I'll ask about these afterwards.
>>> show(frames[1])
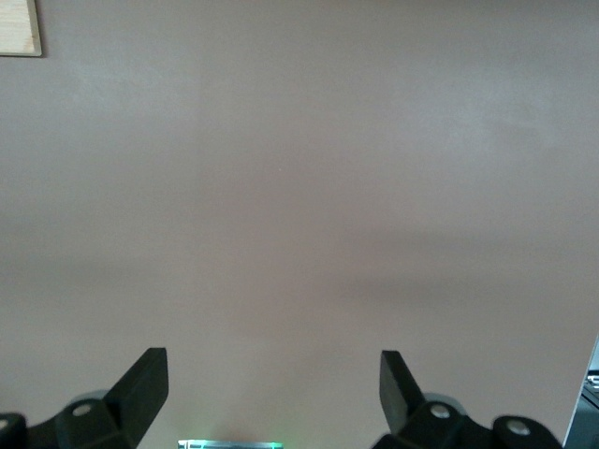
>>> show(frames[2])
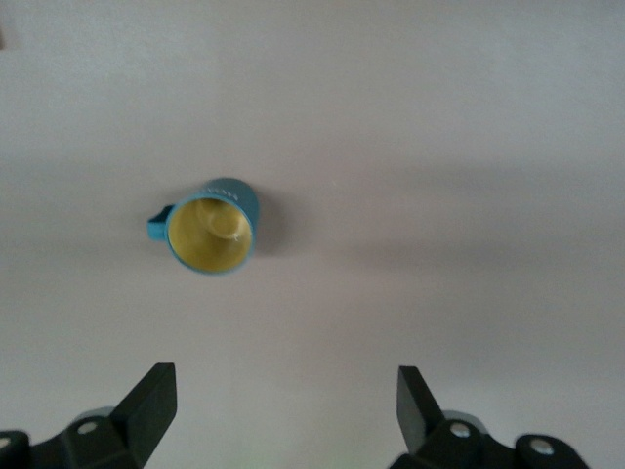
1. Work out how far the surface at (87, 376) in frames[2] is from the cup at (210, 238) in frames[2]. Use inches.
11.2 in
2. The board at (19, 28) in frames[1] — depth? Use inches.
19.3 in
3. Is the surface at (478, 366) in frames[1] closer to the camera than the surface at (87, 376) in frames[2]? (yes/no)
no
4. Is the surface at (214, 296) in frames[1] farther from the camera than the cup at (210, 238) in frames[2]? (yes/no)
yes
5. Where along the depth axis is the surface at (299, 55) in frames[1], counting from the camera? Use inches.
20.9 in
